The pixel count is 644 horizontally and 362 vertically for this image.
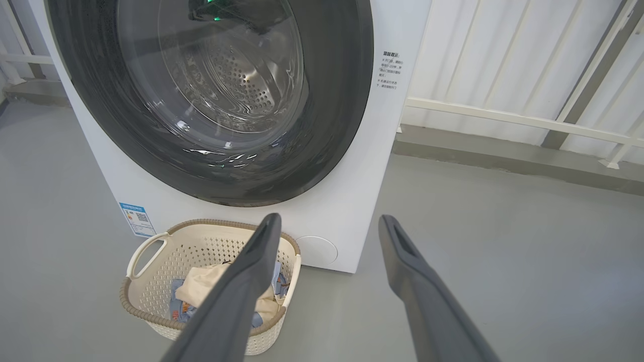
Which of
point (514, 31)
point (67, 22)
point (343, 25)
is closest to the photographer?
point (343, 25)

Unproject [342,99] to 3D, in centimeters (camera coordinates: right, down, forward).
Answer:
(3.0, -10.6, 33.4)

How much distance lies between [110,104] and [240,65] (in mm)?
220

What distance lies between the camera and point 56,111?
119.0 cm

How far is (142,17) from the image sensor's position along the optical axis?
35.4 centimetres

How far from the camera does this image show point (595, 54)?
3.173 ft

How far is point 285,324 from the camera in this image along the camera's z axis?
49.0cm

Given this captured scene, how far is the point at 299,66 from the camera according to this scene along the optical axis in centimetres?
36.4

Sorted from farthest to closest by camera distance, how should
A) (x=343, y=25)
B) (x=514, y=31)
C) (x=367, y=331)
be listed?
(x=514, y=31) → (x=367, y=331) → (x=343, y=25)

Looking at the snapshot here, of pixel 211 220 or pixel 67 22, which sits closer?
pixel 67 22

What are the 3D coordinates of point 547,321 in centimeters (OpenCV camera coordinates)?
(51.7, 32.7, 53.7)

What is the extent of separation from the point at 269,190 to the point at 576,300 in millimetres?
801

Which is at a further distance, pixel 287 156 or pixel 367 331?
pixel 367 331

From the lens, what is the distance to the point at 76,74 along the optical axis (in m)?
0.364

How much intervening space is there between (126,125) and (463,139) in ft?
4.438

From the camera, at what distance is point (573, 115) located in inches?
44.11

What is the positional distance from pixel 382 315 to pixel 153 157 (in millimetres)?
542

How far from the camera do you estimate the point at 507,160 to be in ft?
3.748

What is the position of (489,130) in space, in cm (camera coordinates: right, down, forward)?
(88.0, -24.7, 128.2)

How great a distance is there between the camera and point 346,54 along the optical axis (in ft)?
1.005

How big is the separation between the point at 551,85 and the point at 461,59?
42.9 cm

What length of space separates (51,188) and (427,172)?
4.447 ft

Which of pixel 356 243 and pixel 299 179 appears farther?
pixel 356 243
